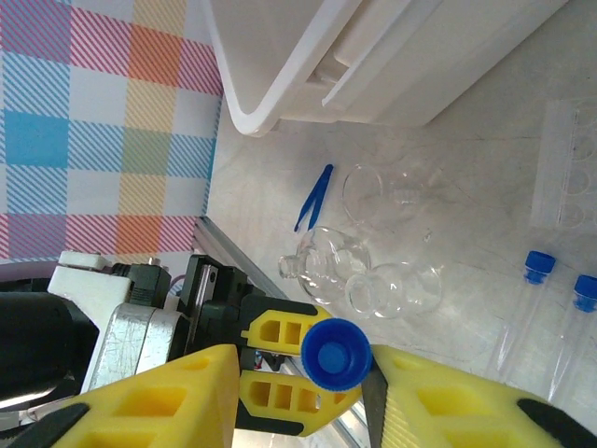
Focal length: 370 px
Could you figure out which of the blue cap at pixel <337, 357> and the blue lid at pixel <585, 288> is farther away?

The blue lid

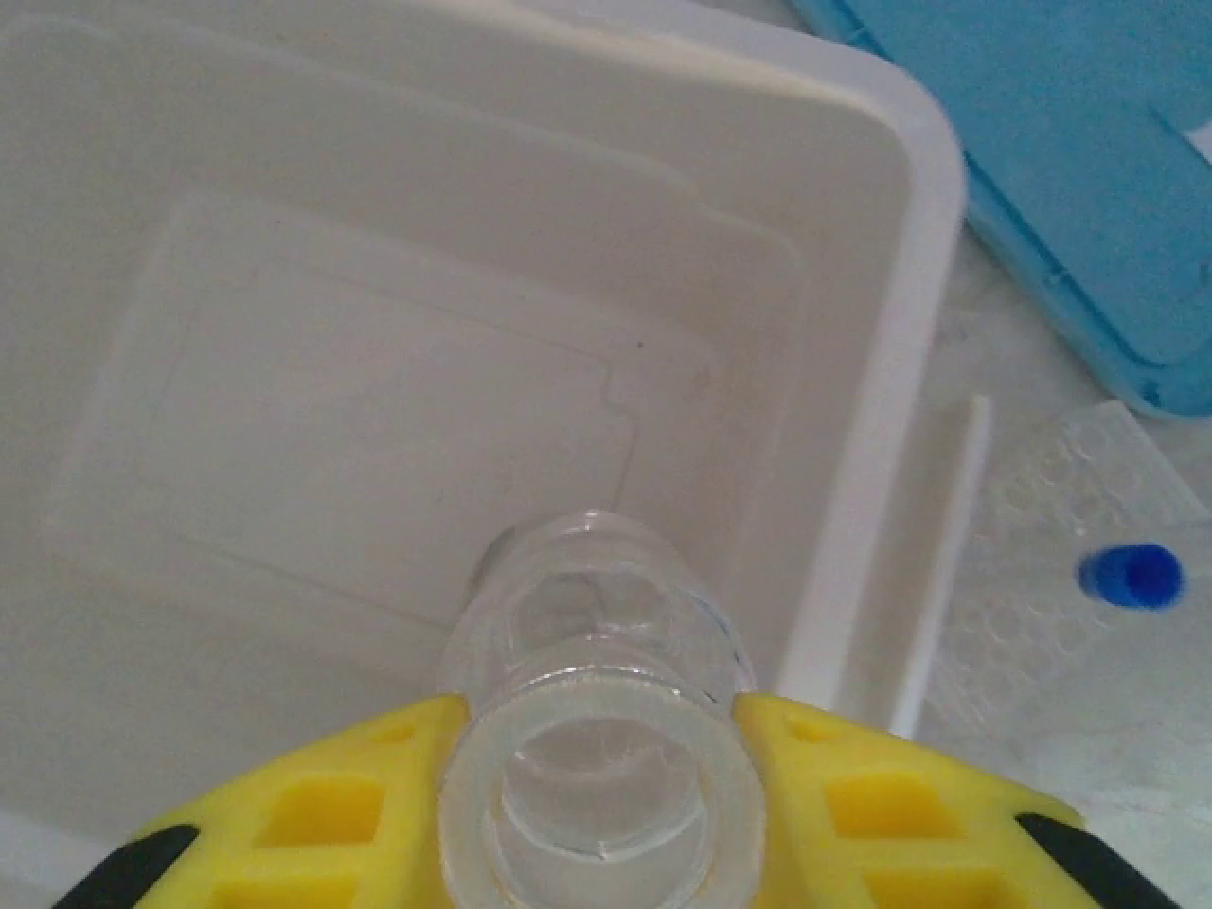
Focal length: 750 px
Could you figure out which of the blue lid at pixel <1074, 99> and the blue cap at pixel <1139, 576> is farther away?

The blue lid

